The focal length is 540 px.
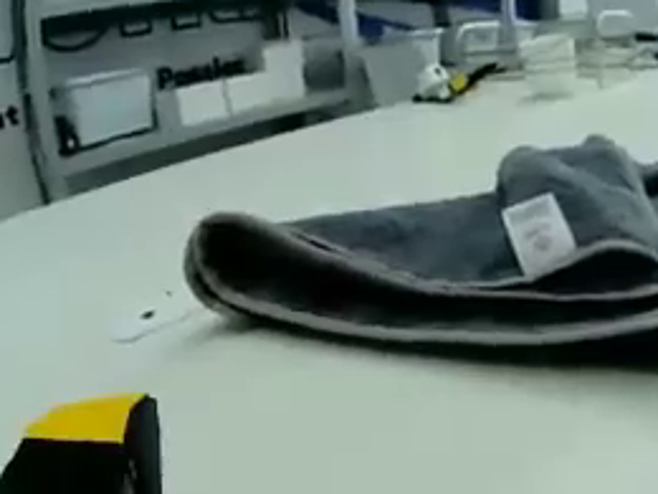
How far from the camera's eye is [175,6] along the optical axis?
98.53 inches

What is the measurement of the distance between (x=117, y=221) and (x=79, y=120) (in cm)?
159.7

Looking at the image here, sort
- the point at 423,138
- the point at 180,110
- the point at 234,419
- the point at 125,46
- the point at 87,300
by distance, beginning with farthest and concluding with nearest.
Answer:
the point at 125,46 → the point at 180,110 → the point at 423,138 → the point at 87,300 → the point at 234,419

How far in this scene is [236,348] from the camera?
1.019 ft

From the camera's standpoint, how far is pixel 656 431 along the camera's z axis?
0.562 ft

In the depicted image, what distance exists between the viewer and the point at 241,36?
280.4cm

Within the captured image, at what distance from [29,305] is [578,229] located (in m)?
0.435

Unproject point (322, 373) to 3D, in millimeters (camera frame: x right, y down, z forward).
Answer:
(-5, 64, 270)

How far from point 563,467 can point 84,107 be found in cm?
218.9

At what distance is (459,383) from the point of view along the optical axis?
238 mm

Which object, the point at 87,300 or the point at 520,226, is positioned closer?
the point at 520,226

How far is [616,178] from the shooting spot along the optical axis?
1.022 ft

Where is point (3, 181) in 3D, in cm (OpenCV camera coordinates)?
(-151.5, -22.7, 212.6)

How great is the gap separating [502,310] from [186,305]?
222 millimetres

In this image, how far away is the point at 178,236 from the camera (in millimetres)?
535

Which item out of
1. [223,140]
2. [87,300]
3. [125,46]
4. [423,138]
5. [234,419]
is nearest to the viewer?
[234,419]

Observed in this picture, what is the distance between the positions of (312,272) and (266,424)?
0.100 metres

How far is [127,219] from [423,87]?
2.773 feet

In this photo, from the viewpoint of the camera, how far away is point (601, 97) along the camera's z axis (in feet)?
3.076

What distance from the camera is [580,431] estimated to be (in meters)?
0.186

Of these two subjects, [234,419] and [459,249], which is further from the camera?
[459,249]

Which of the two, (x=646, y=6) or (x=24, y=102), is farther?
(x=646, y=6)

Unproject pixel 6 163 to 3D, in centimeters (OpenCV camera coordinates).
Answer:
(-150.6, -30.5, 212.4)
